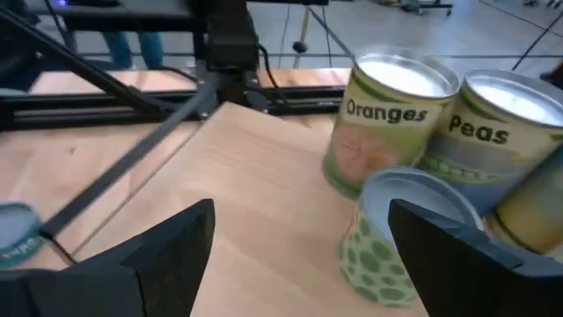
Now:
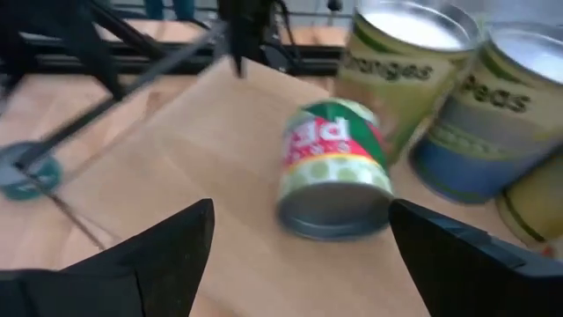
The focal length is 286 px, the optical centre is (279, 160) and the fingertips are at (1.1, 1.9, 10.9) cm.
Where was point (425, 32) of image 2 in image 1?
[416, 81]
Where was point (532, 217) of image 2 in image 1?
[521, 231]
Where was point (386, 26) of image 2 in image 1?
[384, 79]
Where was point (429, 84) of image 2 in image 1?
[425, 125]
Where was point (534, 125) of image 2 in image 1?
[514, 153]
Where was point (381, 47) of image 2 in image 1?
[382, 96]
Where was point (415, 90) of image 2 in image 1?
[414, 130]
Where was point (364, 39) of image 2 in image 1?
[367, 90]
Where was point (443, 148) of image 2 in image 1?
[439, 177]
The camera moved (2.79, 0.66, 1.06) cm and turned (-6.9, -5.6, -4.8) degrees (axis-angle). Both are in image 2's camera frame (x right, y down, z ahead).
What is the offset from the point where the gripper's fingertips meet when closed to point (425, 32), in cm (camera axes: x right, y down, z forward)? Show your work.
Same point in image 1: (416, 81)
Lens distortion: small
With the camera's turn undone = (416, 81) rotated by (6.9, 5.6, 4.8) degrees = (467, 51)
Parallax in x = 467 - 425 = 42 px
Pixels from centre = 467 - 279 = 188 px
Depth = (focal length · move right - pixels from centre · move ahead) / parallax = (286 · 2.79 - 188 · 1.06) / 42 = (797.94 - 199.28) / 42 = 598.66 / 42 = 14.3 cm
Right of the camera = (x - centre x) · depth / focal length = (425 - 279) · 14.3 / 286 = 7.3 cm
Down from the camera = (y - centre y) · depth / focal length = (32 - 160) · 14.3 / 286 = -6.4 cm
Offset = (right, down, depth) - fingertips = (7.3, -6.4, 14.3) - (1.1, 1.9, 10.9) = (6.2, -8.3, 3.4) cm
Between the fingers? no
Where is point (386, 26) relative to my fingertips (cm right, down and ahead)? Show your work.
Same point in image 1: (384, 79)
Lens distortion: small
With the camera's turn undone = (384, 79) rotated by (6.9, 5.6, 4.8) degrees = (431, 47)
Parallax in x = 431 - 386 = 45 px
Pixels from centre = 431 - 279 = 152 px
Depth = (focal length · move right - pixels from centre · move ahead) / parallax = (286 · 2.79 - 152 · 1.06) / 45 = (797.94 - 161.12) / 45 = 636.82 / 45 = 14.2 cm
Right of the camera = (x - centre x) · depth / focal length = (386 - 279) · 14.2 / 286 = 5.3 cm
Down from the camera = (y - centre y) · depth / focal length = (26 - 160) · 14.2 / 286 = -6.7 cm
Offset = (right, down, depth) - fingertips = (5.3, -6.7, 14.2) - (1.1, 1.9, 10.9) = (4.2, -8.6, 3.3) cm
Between the fingers? no
